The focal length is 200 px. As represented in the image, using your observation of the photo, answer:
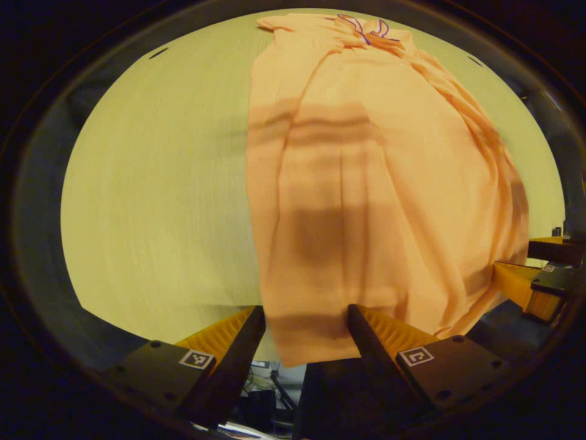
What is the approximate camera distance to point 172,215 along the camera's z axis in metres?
0.144

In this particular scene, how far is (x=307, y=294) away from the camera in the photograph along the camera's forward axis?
0.127m

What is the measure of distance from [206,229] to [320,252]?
0.089m

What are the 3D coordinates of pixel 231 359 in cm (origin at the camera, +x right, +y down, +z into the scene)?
(-3.1, 7.3, 6.6)

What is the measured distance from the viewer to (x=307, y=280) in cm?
12.9

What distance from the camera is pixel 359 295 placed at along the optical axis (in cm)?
12.6

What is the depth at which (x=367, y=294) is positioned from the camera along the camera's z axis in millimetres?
126

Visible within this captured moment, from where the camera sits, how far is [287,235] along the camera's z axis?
0.431 feet

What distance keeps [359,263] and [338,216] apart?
0.134ft

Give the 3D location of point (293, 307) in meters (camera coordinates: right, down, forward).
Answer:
(0.000, 0.071, 0.127)

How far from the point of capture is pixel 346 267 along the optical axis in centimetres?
12.8

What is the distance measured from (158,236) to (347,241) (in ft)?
0.525

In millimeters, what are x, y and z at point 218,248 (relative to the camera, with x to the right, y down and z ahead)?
(-57, 24, 141)

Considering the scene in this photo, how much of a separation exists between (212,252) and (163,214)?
6.1 centimetres

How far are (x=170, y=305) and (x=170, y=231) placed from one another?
0.281 feet

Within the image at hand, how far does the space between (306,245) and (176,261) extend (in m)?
0.114

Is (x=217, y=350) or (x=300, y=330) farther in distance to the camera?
(x=300, y=330)

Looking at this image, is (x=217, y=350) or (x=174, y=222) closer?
(x=217, y=350)

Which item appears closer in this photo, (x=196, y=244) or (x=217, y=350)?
(x=217, y=350)

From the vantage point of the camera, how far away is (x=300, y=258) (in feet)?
0.429

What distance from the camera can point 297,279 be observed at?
5.10 inches
